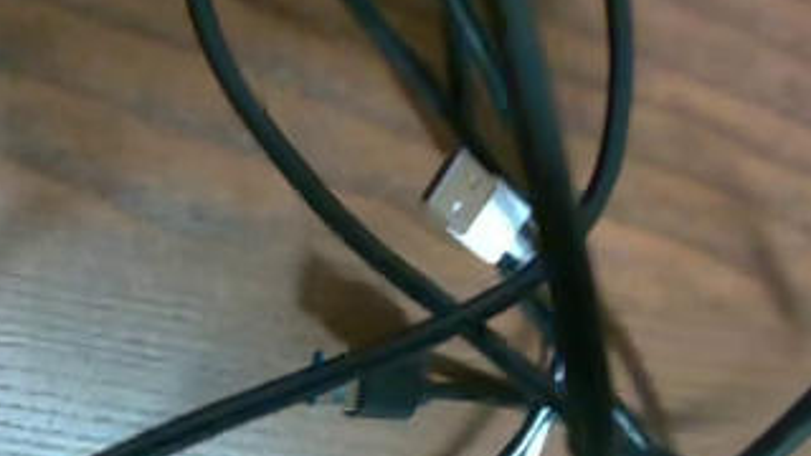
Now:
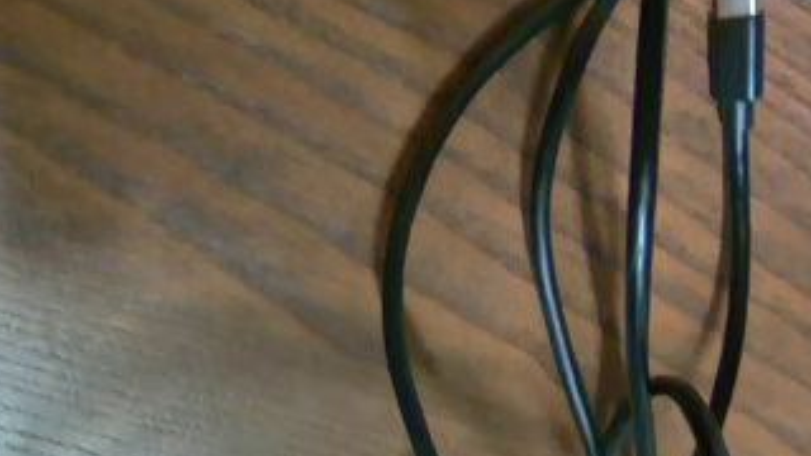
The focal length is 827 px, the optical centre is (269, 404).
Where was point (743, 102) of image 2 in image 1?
out of view
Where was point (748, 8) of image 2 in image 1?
out of view
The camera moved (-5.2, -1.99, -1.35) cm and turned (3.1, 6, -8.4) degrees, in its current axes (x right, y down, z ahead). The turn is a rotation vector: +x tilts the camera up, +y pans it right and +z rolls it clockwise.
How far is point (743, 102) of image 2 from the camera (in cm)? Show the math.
Match in image 1: out of view, so can't triangulate
Depth ≈ 19.5 cm
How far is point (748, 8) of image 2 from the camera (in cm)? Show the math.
Match in image 1: out of view, so can't triangulate
Depth ≈ 18.8 cm
